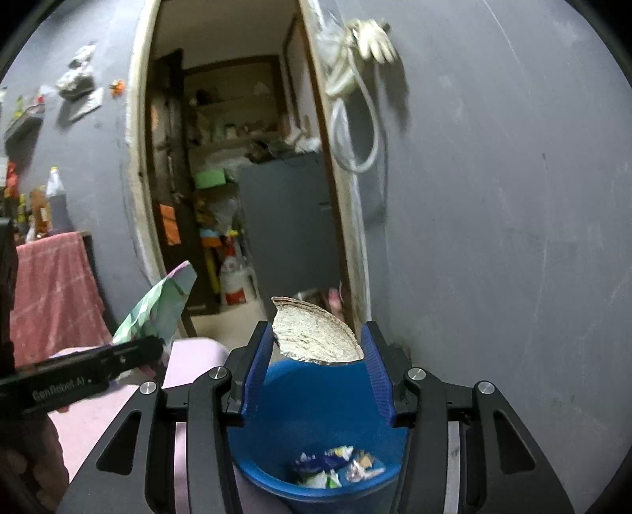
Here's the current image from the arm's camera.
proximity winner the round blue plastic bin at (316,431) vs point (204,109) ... The round blue plastic bin at (316,431).
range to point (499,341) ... 41.8 cm.
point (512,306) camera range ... 37.8 cm.
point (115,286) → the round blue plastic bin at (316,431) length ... 78.8 cm.
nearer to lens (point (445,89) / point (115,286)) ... Point (445,89).
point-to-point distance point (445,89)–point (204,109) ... 197.8 cm.
